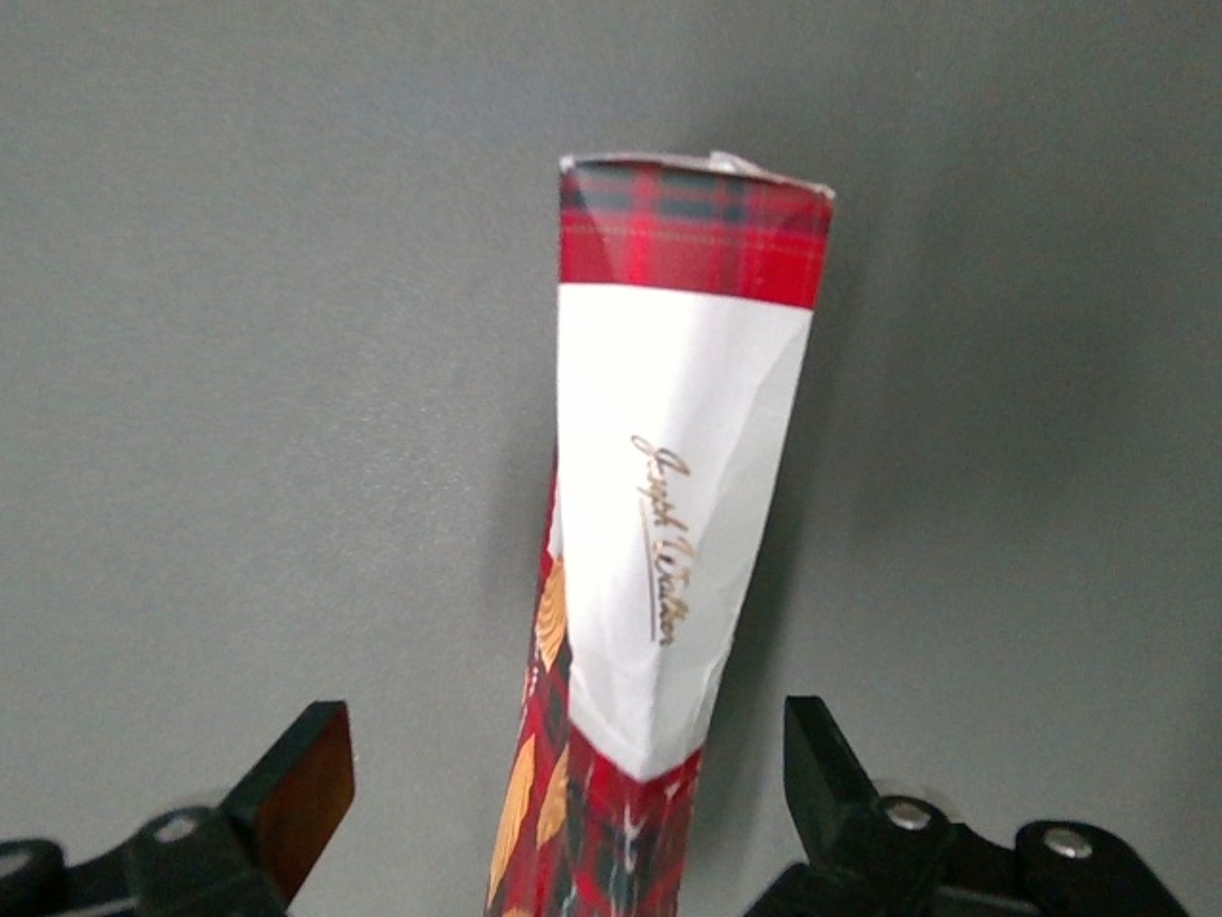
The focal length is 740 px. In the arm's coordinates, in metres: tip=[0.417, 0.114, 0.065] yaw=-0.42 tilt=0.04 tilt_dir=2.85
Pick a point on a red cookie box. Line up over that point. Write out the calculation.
Red cookie box: pixel (669, 518)
Where the gripper would land: (561, 705)
Gap right in the picture ≈ 0.022 m
Gap up in the picture ≈ 0.051 m
Picture right, in the arm's axes = (cos(yaw), sin(yaw)) = (cos(-0.42), sin(-0.42)) = (0.913, -0.408)
Picture up, in the arm's axes = (-sin(yaw), cos(yaw)) = (0.408, 0.913)
Move = gap right × picture right + gap up × picture up = 0.022 × (0.913, -0.408) + 0.051 × (0.408, 0.913) = (0.041, 0.038) m
New position = tip + move = (0.417, 0.114) + (0.041, 0.038) = (0.458, 0.152) m
Distance to move = √(0.041² + 0.038²) = 0.056 m
Lined up already (within 0.02 m)? 0.056 ≥ 0.02, so no
